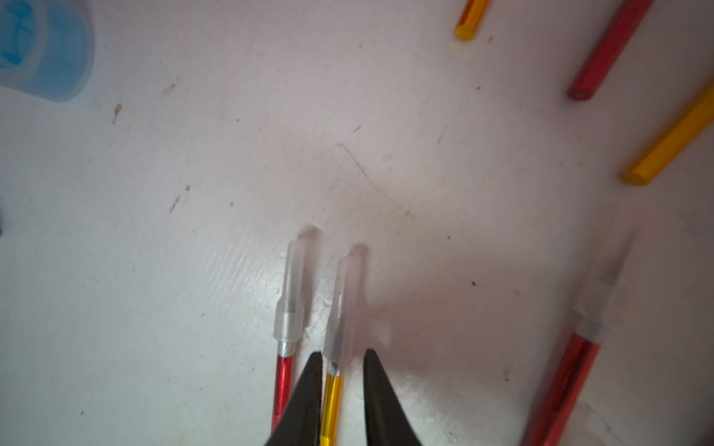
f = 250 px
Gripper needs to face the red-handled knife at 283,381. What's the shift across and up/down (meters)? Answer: 0.029 m to the left / 0.024 m down
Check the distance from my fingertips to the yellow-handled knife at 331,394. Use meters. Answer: 0.027 m
